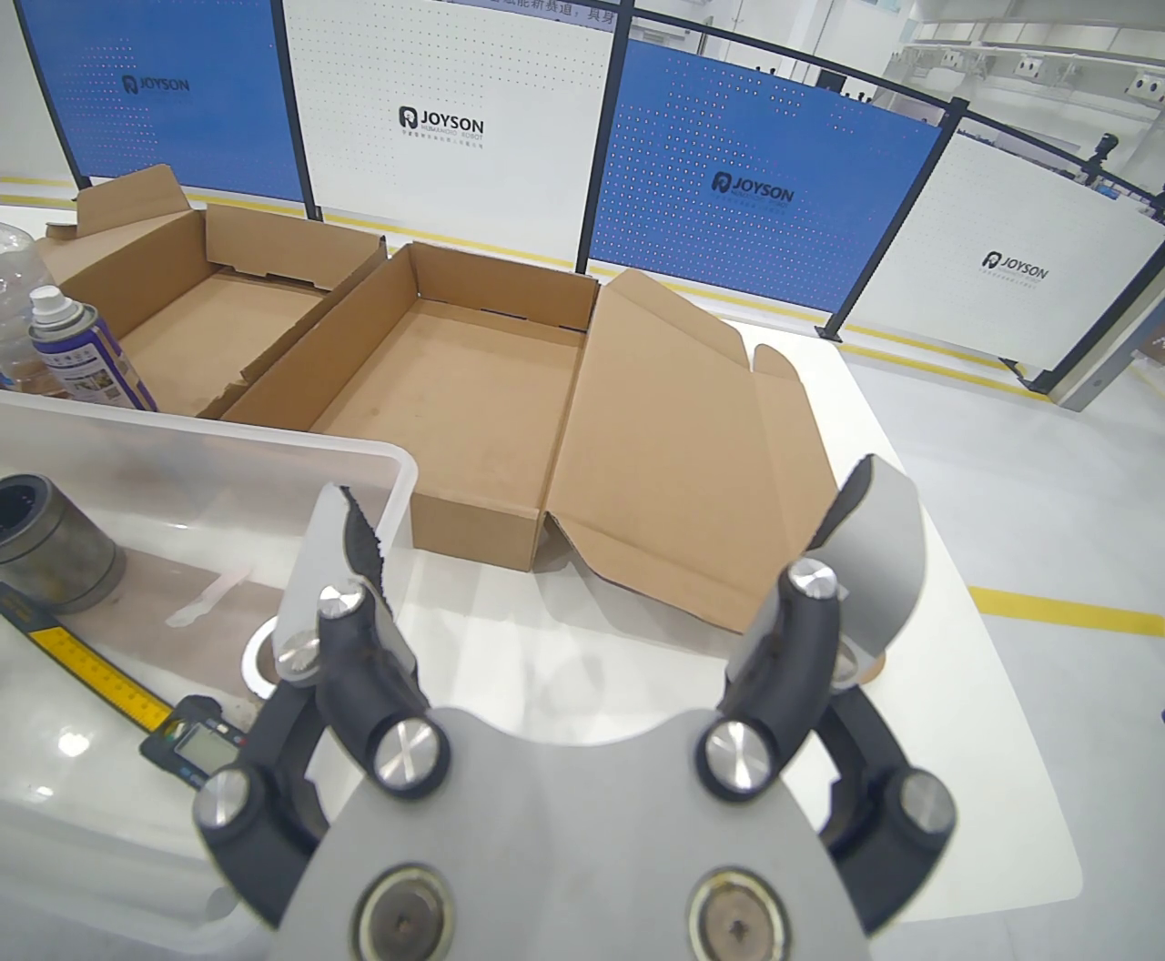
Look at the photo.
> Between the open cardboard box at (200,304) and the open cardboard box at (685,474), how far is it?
About 0.520 m.
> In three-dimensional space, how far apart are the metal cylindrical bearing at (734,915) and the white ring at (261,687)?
Roughly 0.257 m.
